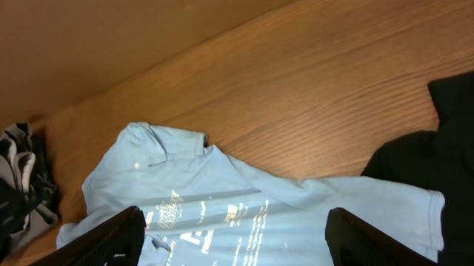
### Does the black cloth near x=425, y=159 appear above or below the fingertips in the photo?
above

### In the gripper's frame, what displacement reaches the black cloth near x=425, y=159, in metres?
0.299 meters to the right, 0.125 meters down, 0.253 meters forward

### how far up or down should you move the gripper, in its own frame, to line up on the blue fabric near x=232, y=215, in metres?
0.265 meters down

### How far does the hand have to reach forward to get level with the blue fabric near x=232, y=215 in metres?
0.280 meters

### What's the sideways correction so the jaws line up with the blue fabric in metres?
0.006 meters to the left

